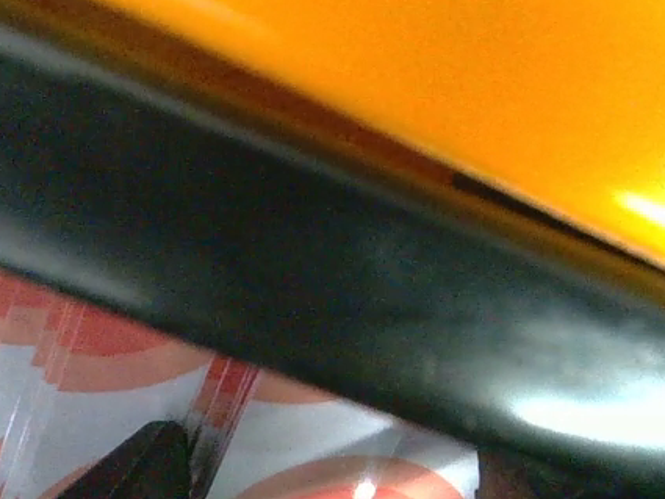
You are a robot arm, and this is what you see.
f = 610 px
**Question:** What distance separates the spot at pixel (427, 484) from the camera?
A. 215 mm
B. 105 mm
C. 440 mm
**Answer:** B

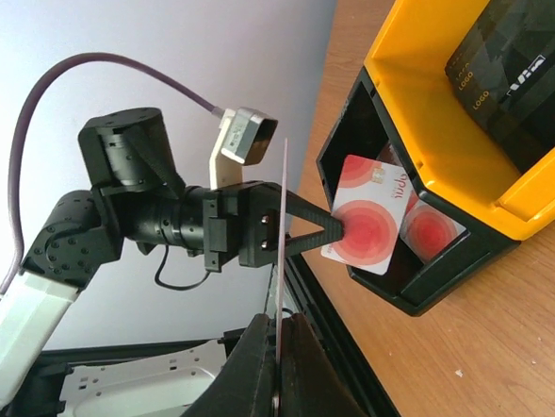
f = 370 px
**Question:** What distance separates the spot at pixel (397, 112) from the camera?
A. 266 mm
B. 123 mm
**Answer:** A

